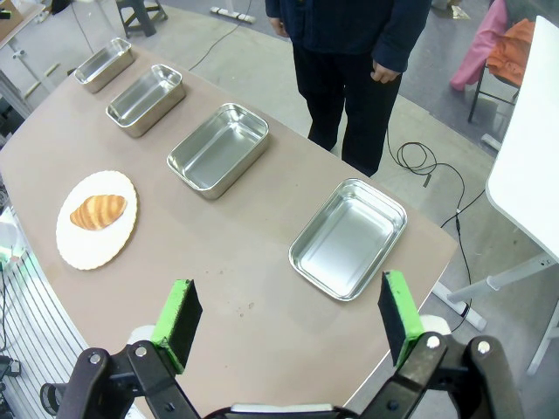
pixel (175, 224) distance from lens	23 inches
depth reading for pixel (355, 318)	19 inches
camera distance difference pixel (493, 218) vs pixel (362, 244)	35 inches
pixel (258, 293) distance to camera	20 inches
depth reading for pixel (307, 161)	24 inches
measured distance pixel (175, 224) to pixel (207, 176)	4 inches
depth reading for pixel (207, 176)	24 inches
